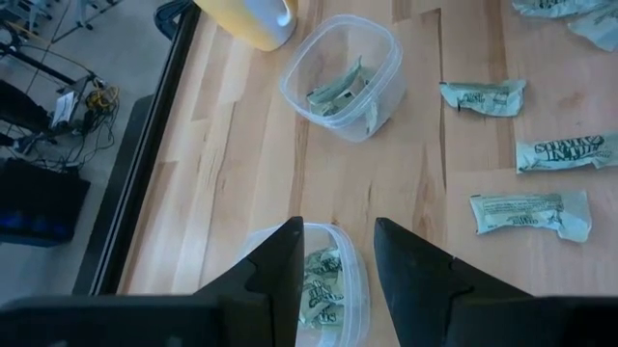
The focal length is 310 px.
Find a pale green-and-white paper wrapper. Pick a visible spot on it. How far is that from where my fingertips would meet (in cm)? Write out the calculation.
Where the fingertips would meet: pixel (340, 231), depth ≈ 11.0 cm
Pale green-and-white paper wrapper: pixel (546, 155), depth ≈ 18.3 cm
Ahead = object depth − fingertip depth = 18.3 − 11.0 = 7.3 cm
Right of the fingertips ≈ 12.8 cm
Down from the fingertips ≈ -3.1 cm
Straight-line distance = √(ahead² + right² + down²) = √(7.3² + 12.8² + (-3.1)²) = 15.1 cm
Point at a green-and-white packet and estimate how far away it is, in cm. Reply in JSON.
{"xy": [556, 211], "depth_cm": 17.4}
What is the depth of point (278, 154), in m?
0.307
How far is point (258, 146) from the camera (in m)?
0.325
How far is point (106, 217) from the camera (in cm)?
208.4
